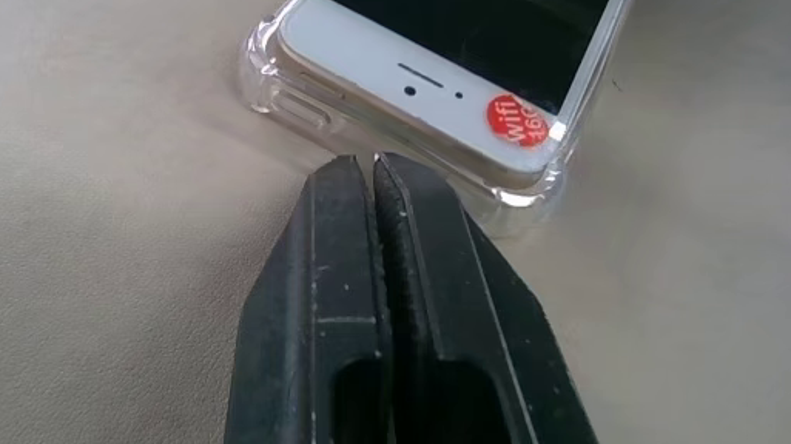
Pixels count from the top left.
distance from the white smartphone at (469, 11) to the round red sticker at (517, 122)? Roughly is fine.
0.03 meters.
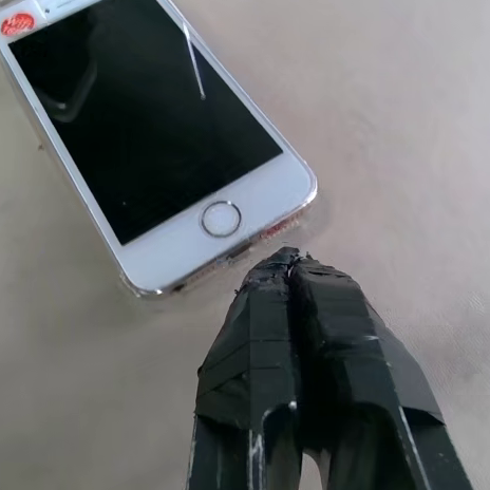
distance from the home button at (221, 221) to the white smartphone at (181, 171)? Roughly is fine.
0.02 meters.
